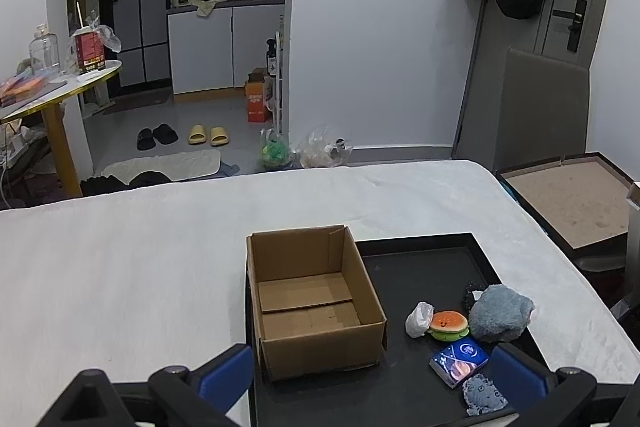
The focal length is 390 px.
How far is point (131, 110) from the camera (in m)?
2.390
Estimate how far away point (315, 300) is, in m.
0.567
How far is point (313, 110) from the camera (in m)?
1.710
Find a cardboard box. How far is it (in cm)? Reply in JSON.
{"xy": [319, 318], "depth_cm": 54.6}
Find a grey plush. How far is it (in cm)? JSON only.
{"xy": [499, 316], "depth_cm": 50.3}
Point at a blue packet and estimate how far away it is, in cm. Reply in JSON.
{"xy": [461, 358], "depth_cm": 49.5}
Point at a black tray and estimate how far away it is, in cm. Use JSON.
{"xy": [396, 399], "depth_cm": 46.2}
